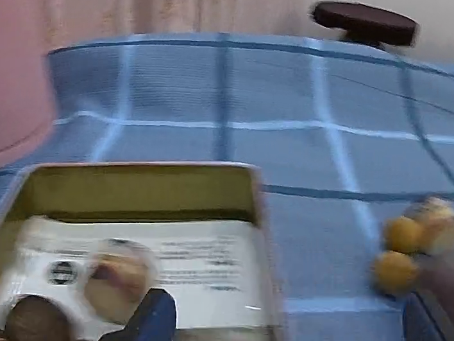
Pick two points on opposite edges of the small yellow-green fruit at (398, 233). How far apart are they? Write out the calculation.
Actual size ~ 2.6 cm
Opposite edges: (383, 232), (422, 237)
Size in pixels = sqrt((422 - 383)**2 + (237 - 232)**2) = 39 px
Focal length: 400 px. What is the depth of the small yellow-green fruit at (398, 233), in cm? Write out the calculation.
Distance = focal length * actual size / size in pixels = 400 * 2.6 / 39 = 26.7 cm
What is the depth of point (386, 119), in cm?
41.4
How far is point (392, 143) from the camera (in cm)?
38.3
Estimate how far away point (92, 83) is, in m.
0.376
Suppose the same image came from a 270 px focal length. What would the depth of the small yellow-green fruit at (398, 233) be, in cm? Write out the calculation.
Distance = focal length * actual size / size in pixels = 270 * 2.6 / 39 = 18.0 cm
